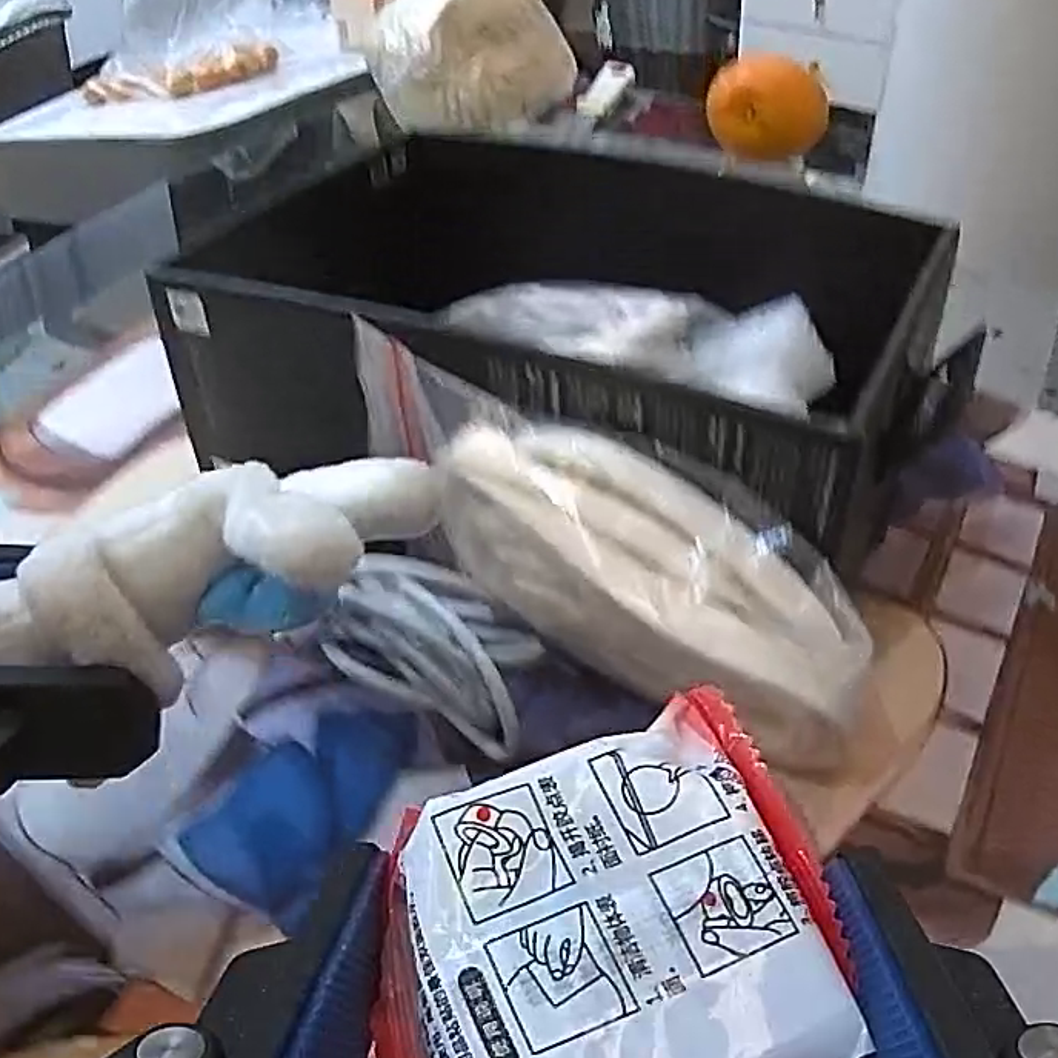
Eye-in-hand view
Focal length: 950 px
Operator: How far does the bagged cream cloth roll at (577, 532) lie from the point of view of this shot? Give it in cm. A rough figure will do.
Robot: Its depth is about 16 centimeters.
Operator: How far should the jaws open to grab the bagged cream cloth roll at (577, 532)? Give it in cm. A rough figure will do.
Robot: That'd be about 4 centimeters.
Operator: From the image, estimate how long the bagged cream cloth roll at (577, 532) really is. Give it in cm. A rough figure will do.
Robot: Probably 9 centimeters.
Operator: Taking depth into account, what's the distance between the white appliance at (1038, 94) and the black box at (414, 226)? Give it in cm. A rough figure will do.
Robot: Looks like 26 centimeters.
